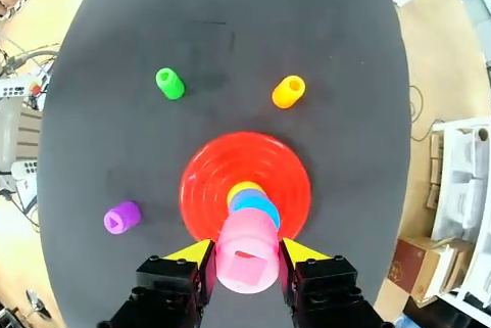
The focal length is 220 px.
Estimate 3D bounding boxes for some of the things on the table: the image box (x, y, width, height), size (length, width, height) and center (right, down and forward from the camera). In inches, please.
1. green plastic cylinder: [155, 67, 30, 33], [1.1, 1.0, 2.1], [-3.7, -3.9, 9.9] in
2. purple plastic cylinder: [104, 201, 37, 34], [1.4, 1.3, 2.2], [-6.4, 2.7, 9.9] in
3. orange plastic cylinder: [272, 76, 33, 33], [1.2, 1.2, 2.0], [2.0, -3.5, 10.3] in

